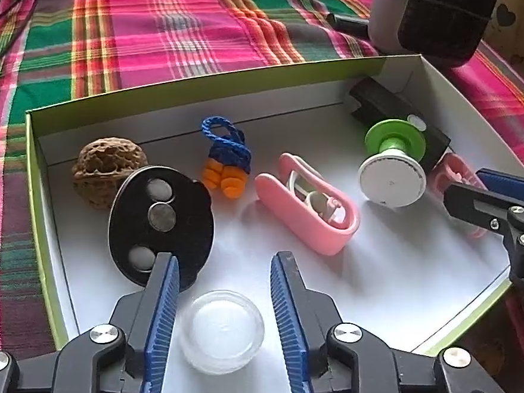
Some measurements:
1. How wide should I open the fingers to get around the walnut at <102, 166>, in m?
0.030 meters wide.
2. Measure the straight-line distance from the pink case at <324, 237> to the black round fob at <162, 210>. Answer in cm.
That's roughly 6.6 centimeters.
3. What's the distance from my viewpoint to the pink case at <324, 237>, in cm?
Roughly 14.5 centimeters.
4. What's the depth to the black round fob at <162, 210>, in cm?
About 13.1 centimeters from the camera.
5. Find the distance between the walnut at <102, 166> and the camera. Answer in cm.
Around 13.9 centimeters.
